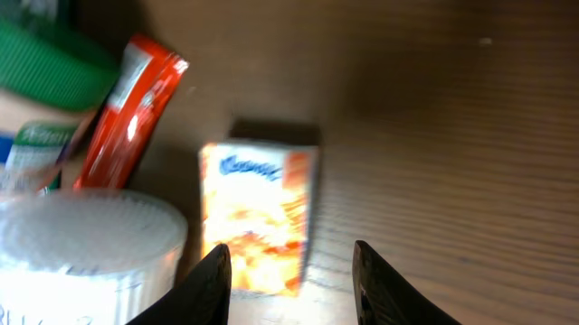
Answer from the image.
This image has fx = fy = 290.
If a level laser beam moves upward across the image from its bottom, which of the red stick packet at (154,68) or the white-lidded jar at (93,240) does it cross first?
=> The white-lidded jar.
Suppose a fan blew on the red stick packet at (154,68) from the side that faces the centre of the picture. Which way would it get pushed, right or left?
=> Left.
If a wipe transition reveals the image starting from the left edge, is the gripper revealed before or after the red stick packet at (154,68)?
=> After.
